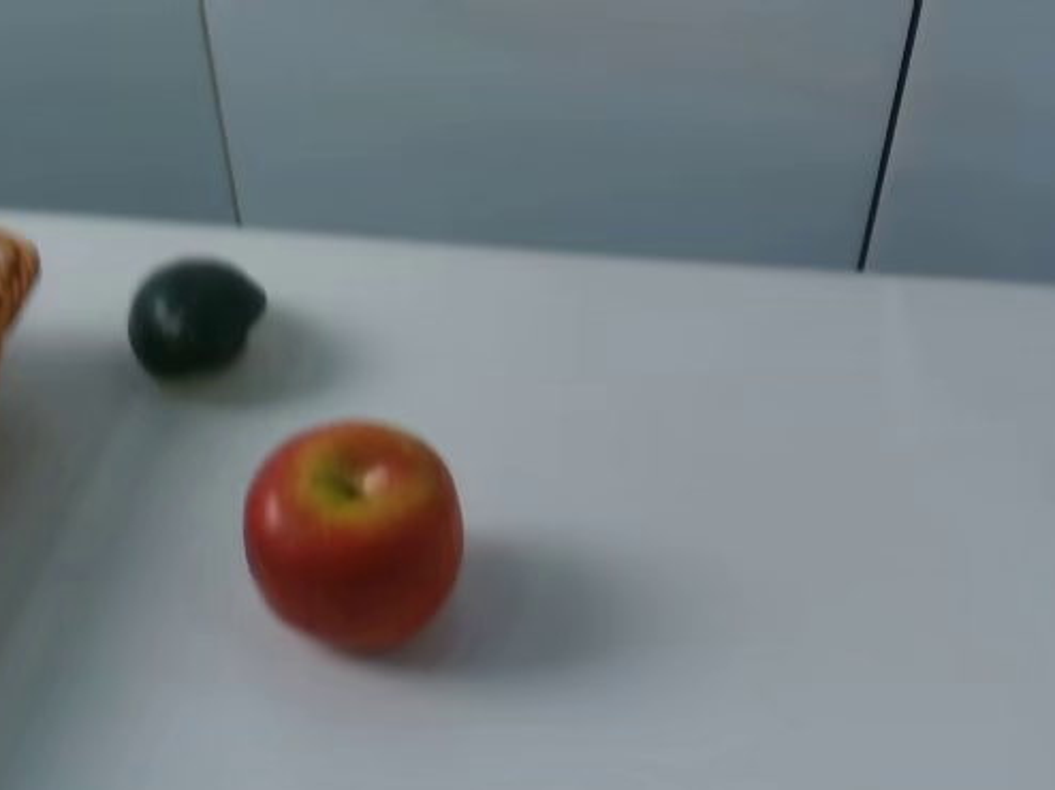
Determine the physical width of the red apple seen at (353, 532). approx. 7.5 cm
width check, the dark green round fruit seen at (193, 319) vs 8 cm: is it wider no
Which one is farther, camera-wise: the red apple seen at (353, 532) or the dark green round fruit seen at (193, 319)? the dark green round fruit
